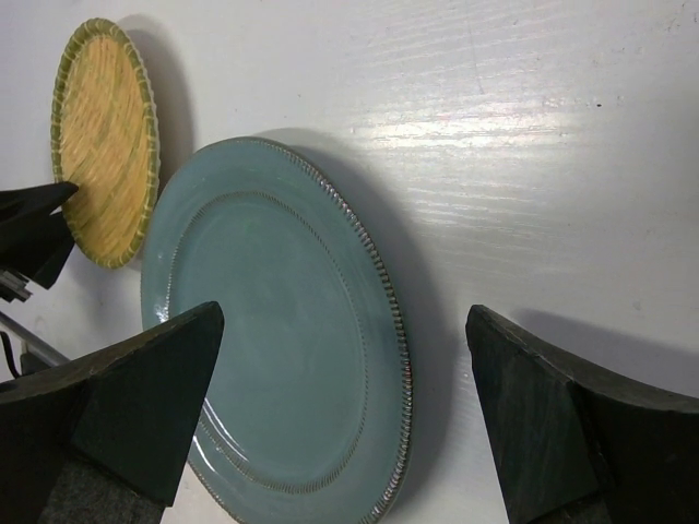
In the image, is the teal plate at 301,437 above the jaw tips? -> no
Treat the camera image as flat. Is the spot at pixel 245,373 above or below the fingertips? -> below
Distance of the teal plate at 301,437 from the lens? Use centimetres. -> 22.6 cm
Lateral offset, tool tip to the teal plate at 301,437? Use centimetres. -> left: 2.4 cm
